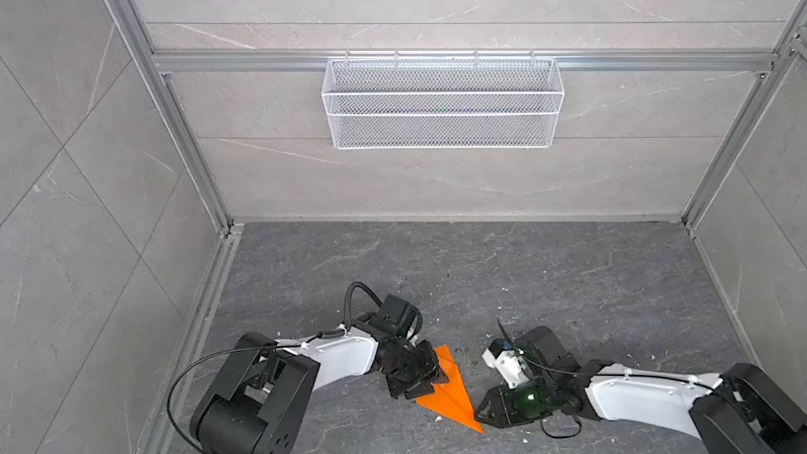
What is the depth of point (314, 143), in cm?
109.6
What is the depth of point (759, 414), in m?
0.521
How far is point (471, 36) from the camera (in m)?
0.919
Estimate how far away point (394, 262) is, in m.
1.146
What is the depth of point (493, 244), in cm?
119.1
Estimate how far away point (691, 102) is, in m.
1.029
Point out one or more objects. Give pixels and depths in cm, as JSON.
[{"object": "white wire mesh basket", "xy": [386, 110], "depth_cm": 95.9}]
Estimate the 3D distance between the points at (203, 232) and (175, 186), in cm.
15.5
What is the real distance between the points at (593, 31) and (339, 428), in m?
0.869
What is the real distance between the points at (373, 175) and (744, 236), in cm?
85.8
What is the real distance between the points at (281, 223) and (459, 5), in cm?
66.4
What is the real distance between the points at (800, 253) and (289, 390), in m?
0.960
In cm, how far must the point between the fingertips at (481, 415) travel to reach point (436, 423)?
8.5
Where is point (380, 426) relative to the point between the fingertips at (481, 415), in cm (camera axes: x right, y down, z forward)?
-18.4, 2.3, 0.7
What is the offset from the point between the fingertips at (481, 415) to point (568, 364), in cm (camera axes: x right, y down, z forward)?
12.0, -12.2, -14.6
